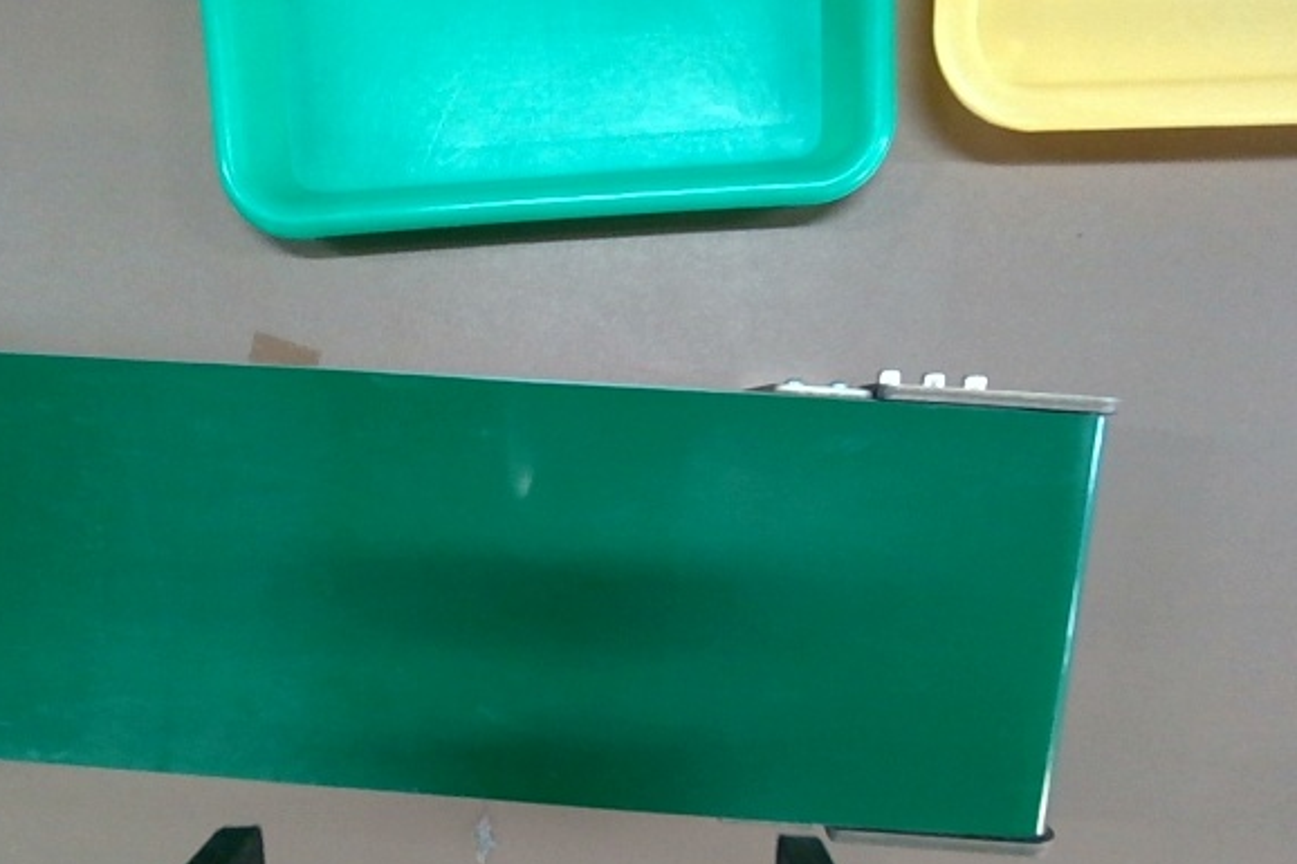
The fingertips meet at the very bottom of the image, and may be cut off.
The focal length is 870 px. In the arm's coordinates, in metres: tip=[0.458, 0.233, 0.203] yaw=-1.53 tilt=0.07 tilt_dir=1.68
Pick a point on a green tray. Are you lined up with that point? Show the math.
Green tray: pixel (422, 111)
Where the gripper would land: (575, 665)
Gap right in the image ~ -0.063 m
Gap up in the image ~ 0.207 m
Image right, in the arm's axes = (cos(yaw), sin(yaw)) = (cos(-1.53), sin(-1.53)) = (0.041, -0.999)
Image up, in the arm's axes = (-sin(yaw), cos(yaw)) = (0.999, 0.041)
Move = gap right * image right + gap up * image up = -0.063 * (0.041, -0.999) + 0.207 * (0.999, 0.041) = (0.204, 0.071) m
Target = tip + move = (0.458, 0.233) + (0.204, 0.071) = (0.662, 0.304) m
Distance to move = sqrt(0.204**2 + 0.071**2) = 0.216 m
Lined up (within 0.02 m)? 0.216 >= 0.02, so no
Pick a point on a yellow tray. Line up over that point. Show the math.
Yellow tray: pixel (1031, 63)
Where the gripper would land: (575, 665)
Gap right in the image ~ 0.171 m
Gap up in the image ~ 0.217 m
Image right, in the arm's axes = (cos(yaw), sin(yaw)) = (cos(-1.53), sin(-1.53)) = (0.041, -0.999)
Image up, in the arm's axes = (-sin(yaw), cos(yaw)) = (0.999, 0.041)
Move = gap right * image right + gap up * image up = 0.171 * (0.041, -0.999) + 0.217 * (0.999, 0.041) = (0.224, -0.162) m
Target = tip + move = (0.458, 0.233) + (0.224, -0.162) = (0.682, 0.071) m
Distance to move = sqrt(0.224**2 + (-0.162)**2) = 0.276 m
Already lined up (within 0.02 m)? 0.276 >= 0.02, so no
